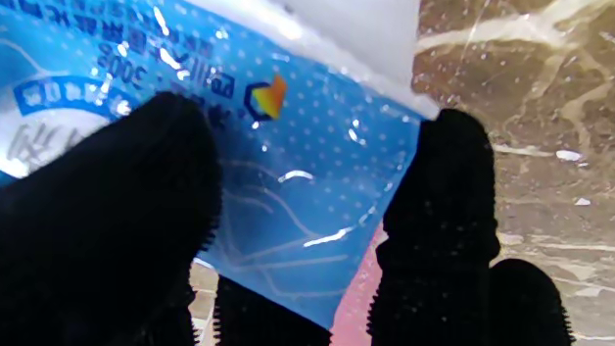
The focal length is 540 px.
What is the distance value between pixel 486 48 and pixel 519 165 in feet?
0.164

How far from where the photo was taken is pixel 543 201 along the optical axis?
0.180m

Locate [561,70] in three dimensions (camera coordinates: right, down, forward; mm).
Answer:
(56, -22, 128)

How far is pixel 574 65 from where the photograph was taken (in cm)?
12.6

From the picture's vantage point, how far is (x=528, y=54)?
4.97 inches

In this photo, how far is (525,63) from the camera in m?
0.129

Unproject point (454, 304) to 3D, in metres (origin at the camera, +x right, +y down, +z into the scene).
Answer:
(0.025, 0.023, 0.092)

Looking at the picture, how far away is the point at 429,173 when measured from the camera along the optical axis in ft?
0.315

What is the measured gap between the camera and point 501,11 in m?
0.118

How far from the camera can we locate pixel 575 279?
226 millimetres

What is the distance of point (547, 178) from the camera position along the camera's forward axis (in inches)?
6.59

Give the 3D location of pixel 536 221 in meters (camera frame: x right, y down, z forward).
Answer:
(0.079, 0.017, 0.193)

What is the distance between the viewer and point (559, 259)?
21.4 centimetres
